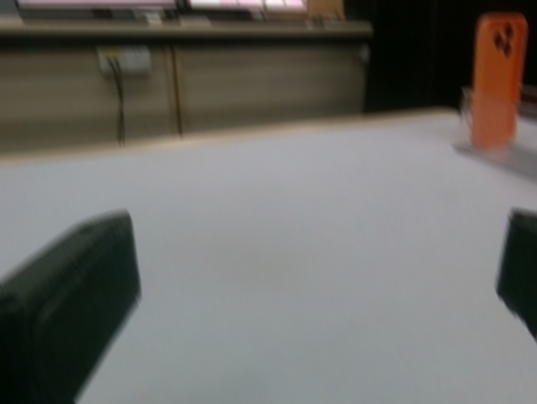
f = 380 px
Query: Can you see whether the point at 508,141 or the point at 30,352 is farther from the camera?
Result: the point at 508,141
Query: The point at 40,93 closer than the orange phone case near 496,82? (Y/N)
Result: N
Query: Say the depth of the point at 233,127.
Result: 167.6 cm
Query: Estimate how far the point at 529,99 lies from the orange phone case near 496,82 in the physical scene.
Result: 4.6 cm
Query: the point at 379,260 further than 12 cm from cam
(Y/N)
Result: Y
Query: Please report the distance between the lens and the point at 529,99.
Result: 45.7 cm
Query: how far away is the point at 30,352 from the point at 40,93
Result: 146.6 cm
